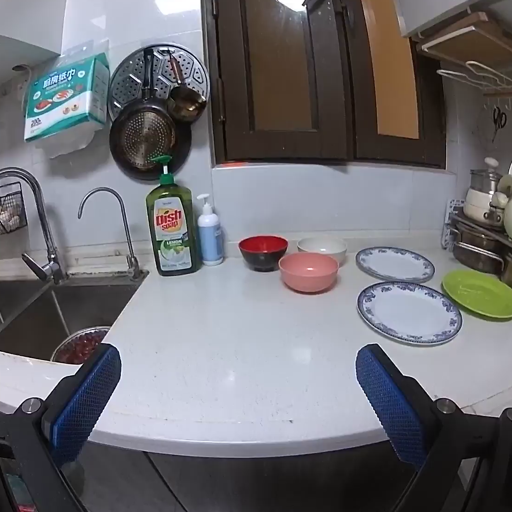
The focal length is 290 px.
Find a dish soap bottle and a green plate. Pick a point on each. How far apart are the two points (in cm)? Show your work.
Dish soap bottle: pixel (171, 201), depth ≈ 62.3 cm
Green plate: pixel (482, 293), depth ≈ 47.8 cm
Offset in the image plane ≈ 74.9 cm
Depth offset = 62.3 - 47.8 = 14.5 cm
Straight-line distance = sqrt(offset in the image plane^2 + depth offset^2) = sqrt(74.9^2 + 14.5^2) = 76.3 cm
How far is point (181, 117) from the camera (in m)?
0.603
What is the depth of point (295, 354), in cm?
40.5
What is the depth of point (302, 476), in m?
0.315
